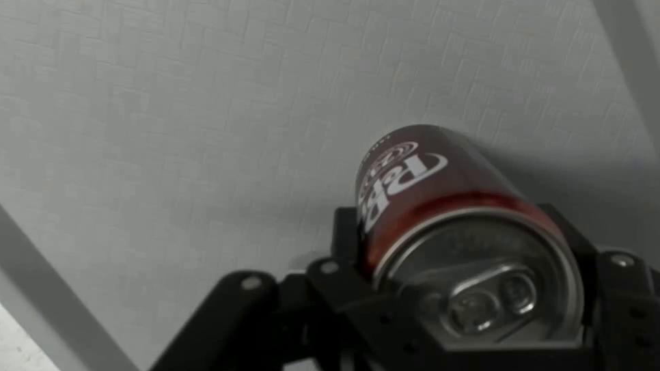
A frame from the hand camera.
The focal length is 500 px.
Prompt: Distance from camera: which is greater, the can located at column 421, row 168 or the spot at pixel column 499, row 298? Tell me briefly.
Response: Farther: the can located at column 421, row 168

Prompt: If I'm looking through this camera, how far away is the spot at pixel column 363, row 354? Tell me briefly.
Response: Estimated at 0.092 m.

Prompt: Which of these two is further from the camera: the spot at pixel column 218, row 102, the spot at pixel column 101, row 333? Tell me briefly.
Response: Probably the spot at pixel column 101, row 333.

Prompt: between the spot at pixel column 365, row 338 and the spot at pixel column 337, row 143 which is further from camera
Tell me briefly.
Response: the spot at pixel column 337, row 143

